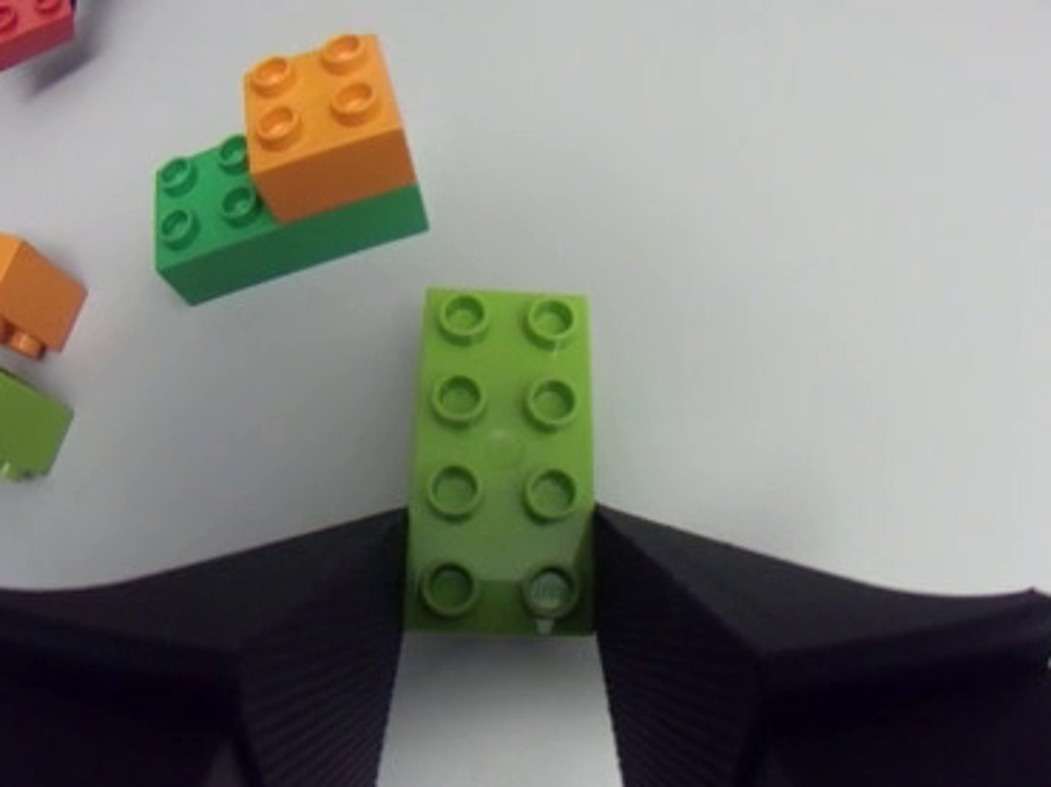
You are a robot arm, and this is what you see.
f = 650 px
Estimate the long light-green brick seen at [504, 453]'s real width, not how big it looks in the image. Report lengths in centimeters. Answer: 3 centimeters
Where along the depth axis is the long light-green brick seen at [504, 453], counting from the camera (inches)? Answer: 5 inches
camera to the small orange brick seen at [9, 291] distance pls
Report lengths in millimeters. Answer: 121 millimeters
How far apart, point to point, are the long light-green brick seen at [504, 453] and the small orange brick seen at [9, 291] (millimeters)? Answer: 123 millimeters
